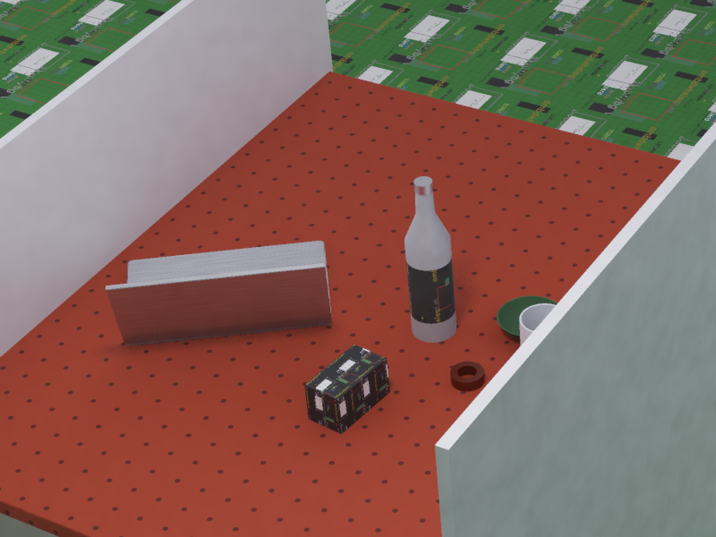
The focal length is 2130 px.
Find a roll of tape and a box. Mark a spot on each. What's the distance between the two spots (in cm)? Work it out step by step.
Roll of tape: at (467, 381), depth ~ 346.9 cm
Box: at (347, 388), depth ~ 339.4 cm
Gap in the image plane ~ 19.5 cm
Depth gap = 346.9 - 339.4 = 7.5 cm
Straight-line distance = sqrt(gap in the image plane**2 + depth gap**2) = sqrt(19.5**2 + 7.5**2) = 20.9 cm
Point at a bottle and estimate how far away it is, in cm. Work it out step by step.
Location: (430, 269)
Opposite edges: (406, 261), (451, 257)
Size in the image = sqrt((451 - 406)**2 + (261 - 257)**2) = 45 px
Physical size ~ 7.4 cm
Distance from the camera = focal length * physical size / size in the image = 2130 * 7.4 / 45 = 350.3 cm
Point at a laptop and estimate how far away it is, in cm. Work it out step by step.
Location: (223, 294)
Opposite edges: (111, 305), (328, 282)
Size in the image = sqrt((328 - 111)**2 + (305 - 282)**2) = 218 px
Physical size ~ 35.9 cm
Distance from the camera = focal length * physical size / size in the image = 2130 * 35.9 / 218 = 350.8 cm
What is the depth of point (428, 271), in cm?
350.5
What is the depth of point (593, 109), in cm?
556.3
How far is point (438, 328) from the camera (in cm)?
357.6
